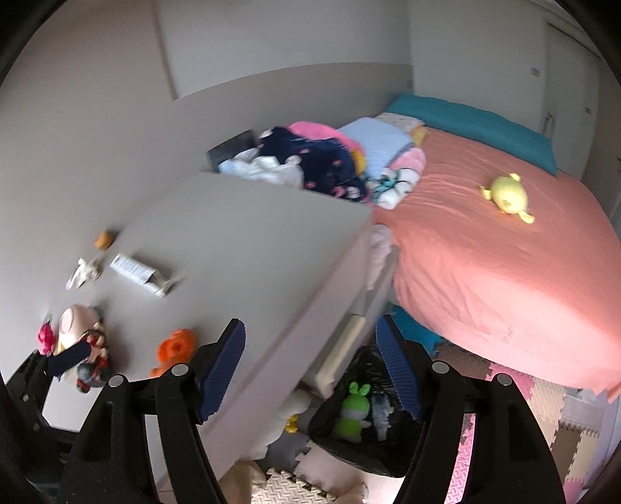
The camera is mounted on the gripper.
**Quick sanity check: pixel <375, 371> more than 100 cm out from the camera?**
Nope

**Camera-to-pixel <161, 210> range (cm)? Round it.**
About 42 cm

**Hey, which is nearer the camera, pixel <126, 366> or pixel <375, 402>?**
Pixel <126, 366>

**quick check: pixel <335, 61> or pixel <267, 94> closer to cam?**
Pixel <267, 94>

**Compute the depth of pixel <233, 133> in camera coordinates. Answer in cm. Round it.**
About 55 cm

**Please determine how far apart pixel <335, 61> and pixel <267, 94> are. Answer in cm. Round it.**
About 42 cm

